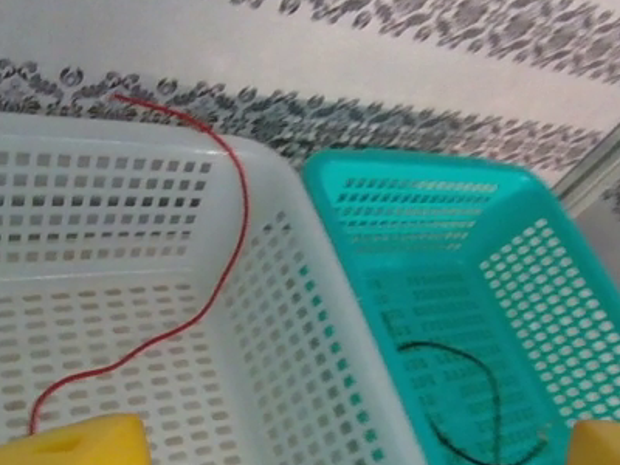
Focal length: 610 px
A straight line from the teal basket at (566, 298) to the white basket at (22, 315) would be 0.41 m long.
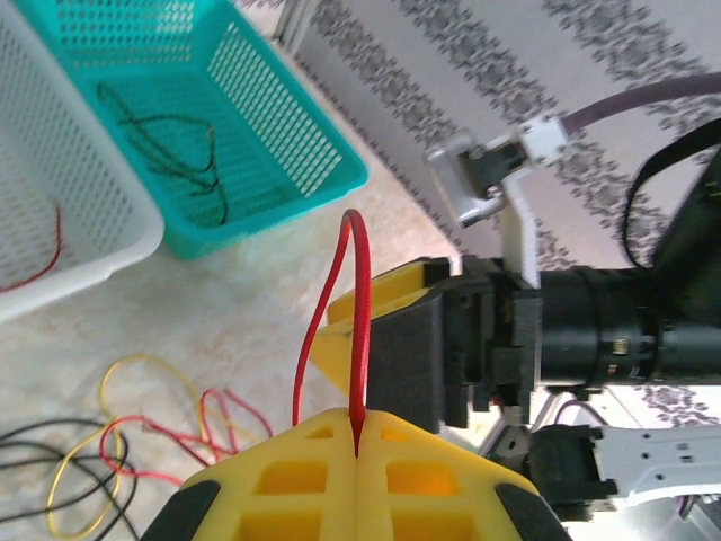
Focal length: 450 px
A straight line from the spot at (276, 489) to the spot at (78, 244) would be 0.44 m long.
